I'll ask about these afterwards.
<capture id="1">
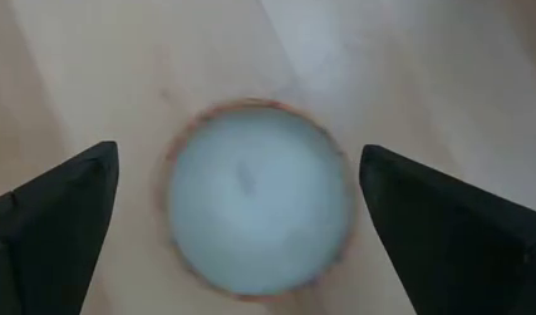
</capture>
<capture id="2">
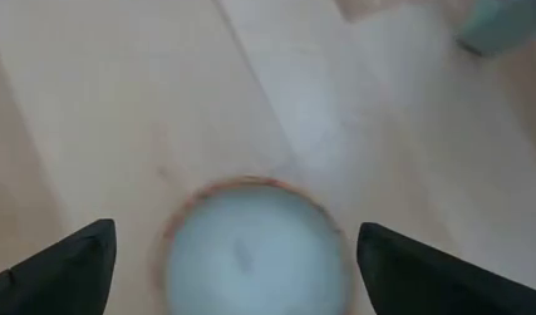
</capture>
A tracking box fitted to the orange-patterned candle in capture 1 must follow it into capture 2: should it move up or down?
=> Down.
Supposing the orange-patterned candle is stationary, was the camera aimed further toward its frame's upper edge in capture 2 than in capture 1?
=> Yes.
